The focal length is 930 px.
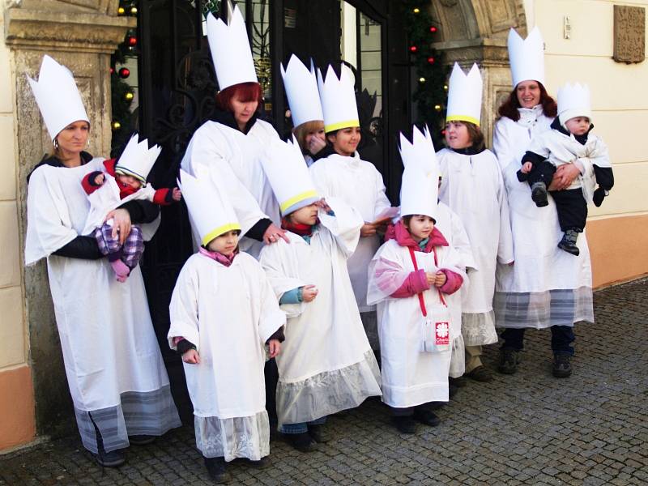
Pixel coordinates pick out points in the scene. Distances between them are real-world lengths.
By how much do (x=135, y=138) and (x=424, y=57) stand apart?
3.21m

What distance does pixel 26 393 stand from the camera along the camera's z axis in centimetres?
491

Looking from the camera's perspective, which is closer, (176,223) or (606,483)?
(606,483)

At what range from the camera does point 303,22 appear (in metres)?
6.62

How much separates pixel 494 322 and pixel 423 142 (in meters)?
1.49

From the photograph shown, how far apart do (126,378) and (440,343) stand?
1656mm

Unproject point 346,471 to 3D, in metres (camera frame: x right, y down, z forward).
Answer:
(0.11, 1.12, 4.57)

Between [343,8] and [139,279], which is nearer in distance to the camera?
[139,279]

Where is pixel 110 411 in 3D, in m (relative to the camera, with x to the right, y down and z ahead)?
(-1.07, 0.84, 4.66)

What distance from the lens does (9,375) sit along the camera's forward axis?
4836 mm

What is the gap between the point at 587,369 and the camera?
609 centimetres

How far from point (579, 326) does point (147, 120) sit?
365 centimetres

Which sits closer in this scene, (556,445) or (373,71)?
(556,445)

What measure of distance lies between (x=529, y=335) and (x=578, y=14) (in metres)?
2.81

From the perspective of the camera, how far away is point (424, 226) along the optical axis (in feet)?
16.4

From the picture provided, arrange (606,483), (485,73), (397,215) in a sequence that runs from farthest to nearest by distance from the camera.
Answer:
(485,73), (397,215), (606,483)

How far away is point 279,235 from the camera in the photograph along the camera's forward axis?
15.7 ft

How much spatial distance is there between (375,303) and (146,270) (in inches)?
65.4

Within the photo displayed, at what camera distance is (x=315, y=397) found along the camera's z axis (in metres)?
4.85

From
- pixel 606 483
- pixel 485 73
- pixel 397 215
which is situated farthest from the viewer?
pixel 485 73

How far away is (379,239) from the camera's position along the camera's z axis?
5.66 meters

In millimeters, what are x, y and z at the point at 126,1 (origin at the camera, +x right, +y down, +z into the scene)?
(-1181, -1448, 5574)

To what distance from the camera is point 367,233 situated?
5.33 m
